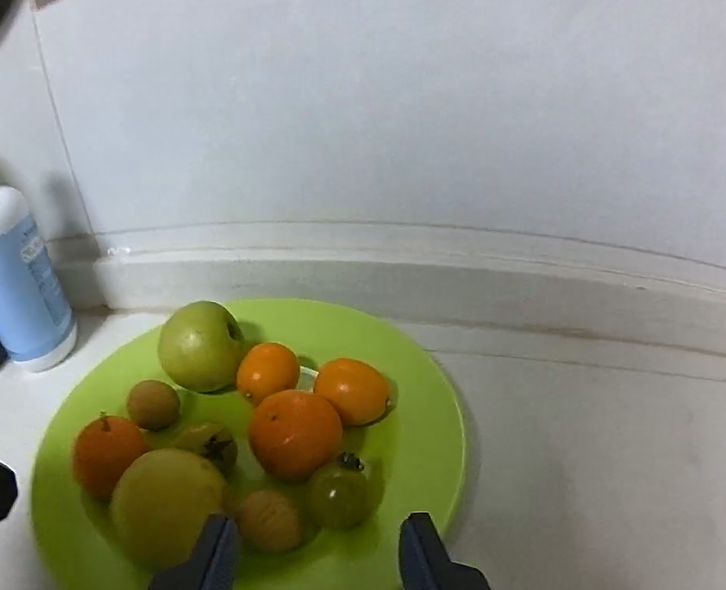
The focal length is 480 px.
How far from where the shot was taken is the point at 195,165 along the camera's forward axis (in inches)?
11.61

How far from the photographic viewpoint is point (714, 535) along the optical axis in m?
0.175

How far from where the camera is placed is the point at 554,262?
0.962 feet

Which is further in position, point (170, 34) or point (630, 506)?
point (170, 34)

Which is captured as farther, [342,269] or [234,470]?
[342,269]

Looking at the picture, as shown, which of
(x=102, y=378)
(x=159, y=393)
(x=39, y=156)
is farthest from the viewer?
(x=39, y=156)

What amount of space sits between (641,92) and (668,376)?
0.179 meters

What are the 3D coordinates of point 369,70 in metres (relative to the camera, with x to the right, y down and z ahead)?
(0.006, -0.127, 0.252)

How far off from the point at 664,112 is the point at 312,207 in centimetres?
22.9

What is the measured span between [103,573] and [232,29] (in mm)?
288

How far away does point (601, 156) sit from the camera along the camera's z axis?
0.257m

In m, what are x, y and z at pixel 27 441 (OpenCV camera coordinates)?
(-0.208, 0.082, 0.236)

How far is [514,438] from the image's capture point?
23.5 cm

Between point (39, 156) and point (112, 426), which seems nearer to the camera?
point (112, 426)

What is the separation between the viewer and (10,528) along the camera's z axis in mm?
182

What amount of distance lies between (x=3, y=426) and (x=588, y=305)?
0.397 meters

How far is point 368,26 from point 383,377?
194 mm

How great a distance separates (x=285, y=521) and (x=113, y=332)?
0.232 meters

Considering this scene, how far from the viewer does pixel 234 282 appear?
1.061ft

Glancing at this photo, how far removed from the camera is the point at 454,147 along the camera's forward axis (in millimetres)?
271

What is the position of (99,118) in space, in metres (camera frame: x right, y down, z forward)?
(-0.171, -0.129, 0.278)

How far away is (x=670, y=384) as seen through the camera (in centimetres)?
26.6

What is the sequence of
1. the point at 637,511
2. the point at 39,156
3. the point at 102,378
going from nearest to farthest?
the point at 637,511 < the point at 102,378 < the point at 39,156
